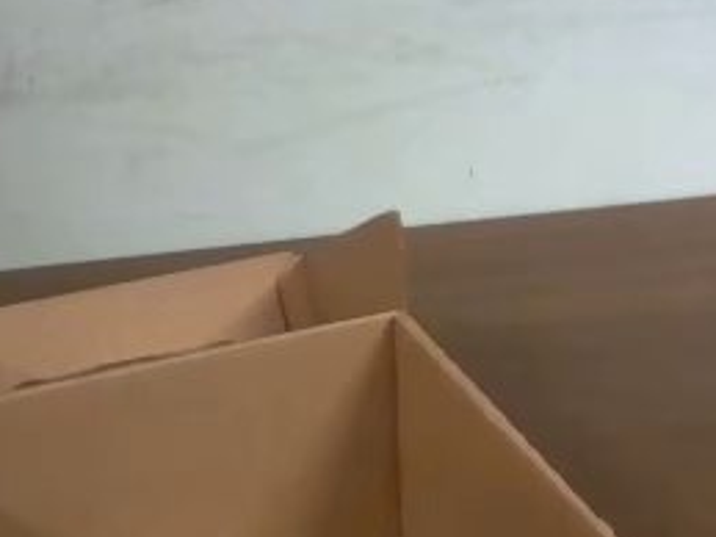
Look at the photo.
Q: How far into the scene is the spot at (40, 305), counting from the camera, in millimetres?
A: 408 mm.
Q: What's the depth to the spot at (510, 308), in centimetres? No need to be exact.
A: 52 cm.
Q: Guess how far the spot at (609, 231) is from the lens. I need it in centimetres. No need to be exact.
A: 61 cm.
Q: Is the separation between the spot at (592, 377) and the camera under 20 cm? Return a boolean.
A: False
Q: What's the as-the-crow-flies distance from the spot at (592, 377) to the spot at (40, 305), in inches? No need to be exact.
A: 11 in.
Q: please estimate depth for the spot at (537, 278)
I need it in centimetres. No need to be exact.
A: 55 cm.
